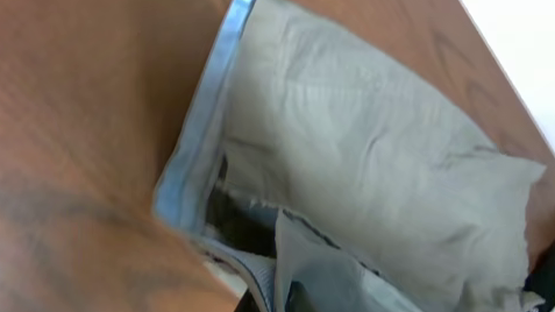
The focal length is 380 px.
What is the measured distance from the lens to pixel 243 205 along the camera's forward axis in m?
0.32

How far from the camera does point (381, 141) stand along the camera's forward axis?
40.5cm

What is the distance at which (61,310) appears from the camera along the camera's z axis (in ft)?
0.78

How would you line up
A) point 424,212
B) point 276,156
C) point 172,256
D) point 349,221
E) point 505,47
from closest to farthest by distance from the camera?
point 172,256, point 276,156, point 349,221, point 424,212, point 505,47

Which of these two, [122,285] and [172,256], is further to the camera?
[172,256]

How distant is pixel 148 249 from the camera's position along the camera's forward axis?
0.27 m

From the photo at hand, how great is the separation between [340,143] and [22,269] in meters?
0.28

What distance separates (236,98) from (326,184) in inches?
4.66

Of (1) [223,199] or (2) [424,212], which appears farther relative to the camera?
(2) [424,212]

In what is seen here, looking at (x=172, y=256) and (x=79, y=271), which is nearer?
(x=79, y=271)

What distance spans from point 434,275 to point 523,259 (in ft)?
0.62

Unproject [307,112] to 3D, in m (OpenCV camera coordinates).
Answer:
(0.028, -0.041, 0.359)

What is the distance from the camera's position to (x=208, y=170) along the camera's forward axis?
305 mm

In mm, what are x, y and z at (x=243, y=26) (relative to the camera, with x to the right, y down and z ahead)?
(-30, -114, 336)

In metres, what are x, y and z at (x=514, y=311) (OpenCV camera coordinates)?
(0.317, 0.208, 0.495)

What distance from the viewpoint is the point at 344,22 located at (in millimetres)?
420

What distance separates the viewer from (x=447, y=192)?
45.3 centimetres

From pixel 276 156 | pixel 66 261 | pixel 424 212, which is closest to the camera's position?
pixel 66 261

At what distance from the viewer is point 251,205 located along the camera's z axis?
31.9cm

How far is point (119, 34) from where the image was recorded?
283 mm

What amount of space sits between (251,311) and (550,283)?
671mm

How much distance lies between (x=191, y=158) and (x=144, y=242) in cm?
7.2

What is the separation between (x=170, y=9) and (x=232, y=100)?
88mm
